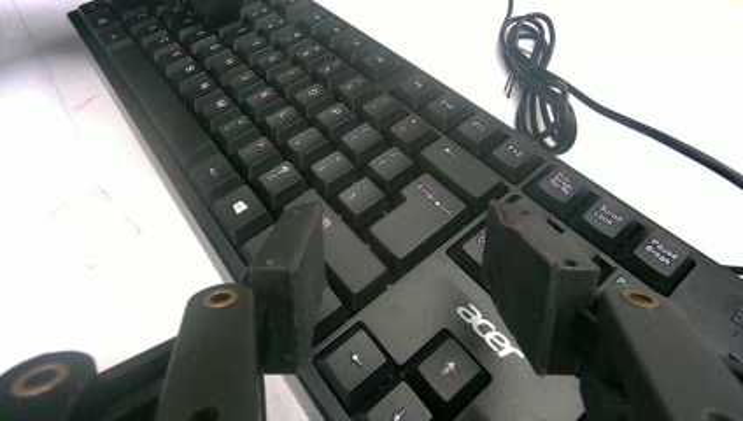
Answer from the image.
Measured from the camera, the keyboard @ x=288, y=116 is 17.1 cm away.
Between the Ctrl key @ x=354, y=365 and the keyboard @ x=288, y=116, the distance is 11.1 cm.
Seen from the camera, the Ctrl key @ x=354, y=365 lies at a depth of 11.0 cm.
